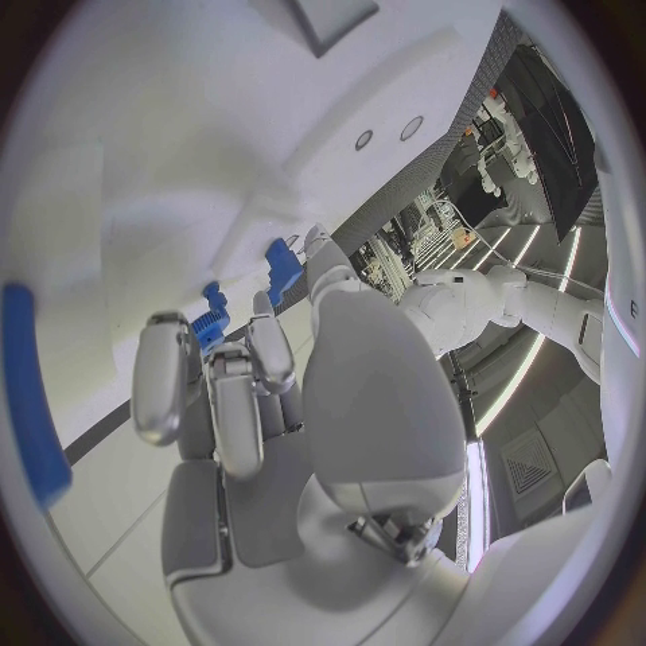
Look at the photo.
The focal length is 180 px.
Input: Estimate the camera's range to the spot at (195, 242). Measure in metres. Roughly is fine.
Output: 0.07 m
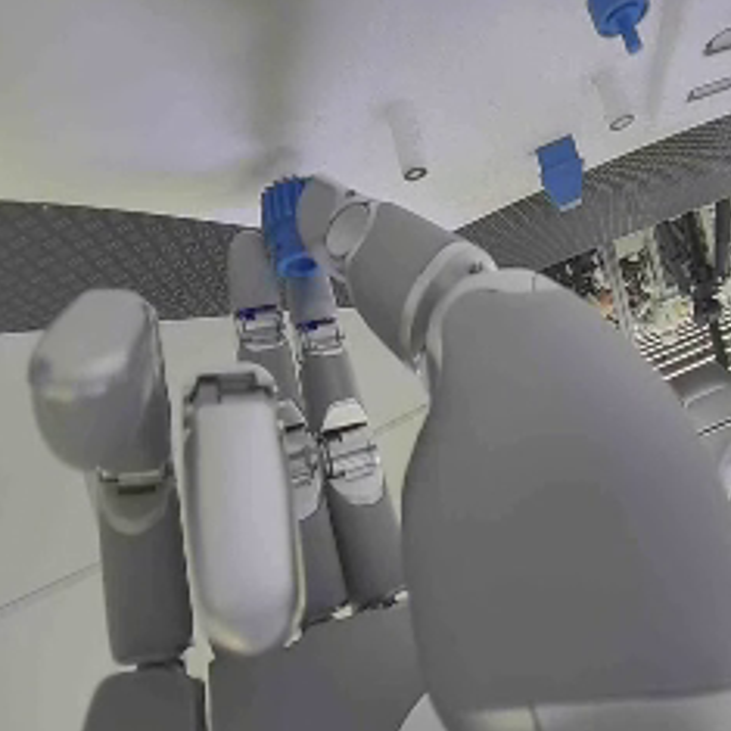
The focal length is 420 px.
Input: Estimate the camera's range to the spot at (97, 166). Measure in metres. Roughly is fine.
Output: 0.10 m
